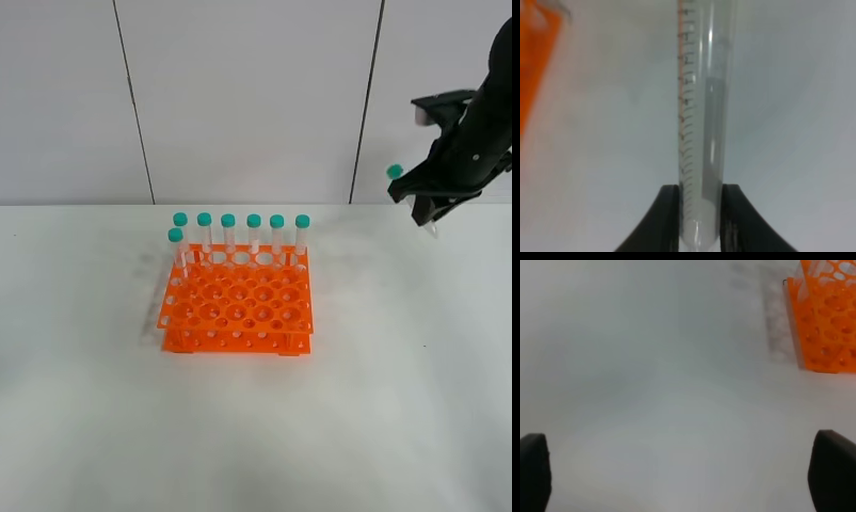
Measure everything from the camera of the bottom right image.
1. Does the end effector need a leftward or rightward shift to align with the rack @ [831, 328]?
Right
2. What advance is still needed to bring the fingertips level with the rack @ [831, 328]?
30.7cm
